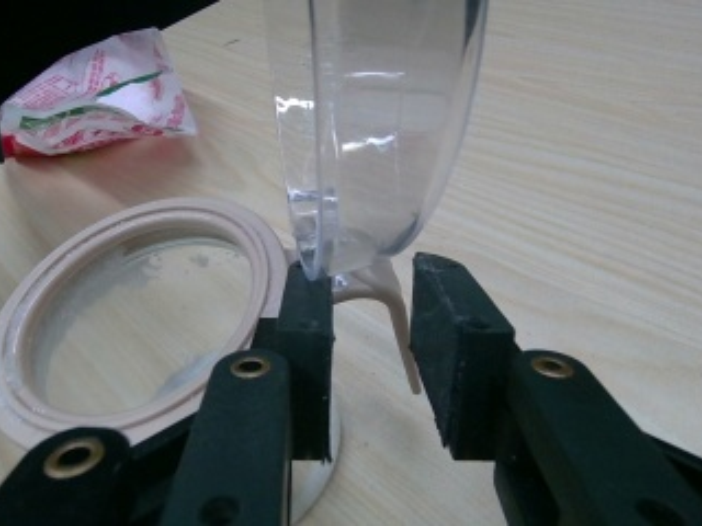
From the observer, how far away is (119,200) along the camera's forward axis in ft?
0.998

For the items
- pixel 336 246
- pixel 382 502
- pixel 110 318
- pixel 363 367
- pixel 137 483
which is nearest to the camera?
pixel 137 483

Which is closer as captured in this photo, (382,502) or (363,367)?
(382,502)

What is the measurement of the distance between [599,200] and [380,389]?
0.152 meters

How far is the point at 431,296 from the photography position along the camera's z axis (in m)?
0.091

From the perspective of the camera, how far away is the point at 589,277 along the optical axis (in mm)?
217

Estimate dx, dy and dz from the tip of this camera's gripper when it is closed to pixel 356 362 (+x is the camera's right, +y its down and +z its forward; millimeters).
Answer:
(-2, 36, 90)

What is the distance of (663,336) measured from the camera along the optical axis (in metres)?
0.193

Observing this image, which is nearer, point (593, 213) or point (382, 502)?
point (382, 502)

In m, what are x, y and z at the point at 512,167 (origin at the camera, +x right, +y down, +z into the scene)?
(0.091, -0.054, 0.274)

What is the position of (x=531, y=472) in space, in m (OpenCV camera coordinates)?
(0.027, 0.031, 0.071)

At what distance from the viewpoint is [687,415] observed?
172 millimetres

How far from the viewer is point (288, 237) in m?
0.258

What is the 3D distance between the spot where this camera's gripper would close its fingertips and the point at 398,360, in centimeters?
9.6

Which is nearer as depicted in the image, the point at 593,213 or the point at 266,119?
the point at 593,213

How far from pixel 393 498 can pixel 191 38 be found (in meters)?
0.473

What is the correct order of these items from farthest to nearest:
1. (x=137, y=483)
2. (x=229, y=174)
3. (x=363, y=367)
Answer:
(x=229, y=174) > (x=363, y=367) > (x=137, y=483)

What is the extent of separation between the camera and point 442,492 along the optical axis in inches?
6.49

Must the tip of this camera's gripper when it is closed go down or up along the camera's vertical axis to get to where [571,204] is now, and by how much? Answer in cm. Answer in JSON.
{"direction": "up", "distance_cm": 3.6}

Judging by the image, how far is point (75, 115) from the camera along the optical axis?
9.71 inches

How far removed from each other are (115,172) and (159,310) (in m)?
0.145

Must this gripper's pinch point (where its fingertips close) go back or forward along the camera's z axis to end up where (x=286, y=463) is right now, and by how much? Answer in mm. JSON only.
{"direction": "back", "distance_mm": 59}

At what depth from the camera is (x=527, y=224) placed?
24.3 cm

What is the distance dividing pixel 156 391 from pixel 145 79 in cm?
17.9

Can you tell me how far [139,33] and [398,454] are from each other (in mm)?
294

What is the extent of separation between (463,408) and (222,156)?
0.282 m

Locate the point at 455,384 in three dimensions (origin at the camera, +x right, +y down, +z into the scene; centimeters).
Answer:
(1.7, 2.0, 7.9)
